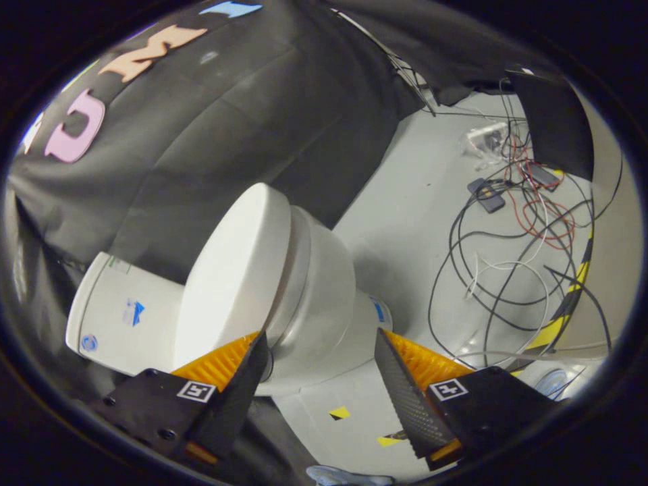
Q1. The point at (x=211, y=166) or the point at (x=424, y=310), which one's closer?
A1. the point at (x=424, y=310)

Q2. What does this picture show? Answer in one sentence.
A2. A gripper is reaching toward a white toilet that stands in front of black cloth, with a tangle of cables on the floor to the right.

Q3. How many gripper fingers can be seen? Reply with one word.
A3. Two

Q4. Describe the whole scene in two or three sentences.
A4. A wide-angle view looks past two gripper fingers at a white toilet with blue stickers on it. Black cloth with colourful letters hangs behind it. On the right, black, red and white cables lie tangled on a grey floor near yellow and black striped tape.

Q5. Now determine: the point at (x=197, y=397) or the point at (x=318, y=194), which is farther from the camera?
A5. the point at (x=318, y=194)

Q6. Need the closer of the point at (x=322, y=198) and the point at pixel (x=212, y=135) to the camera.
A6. the point at pixel (x=212, y=135)

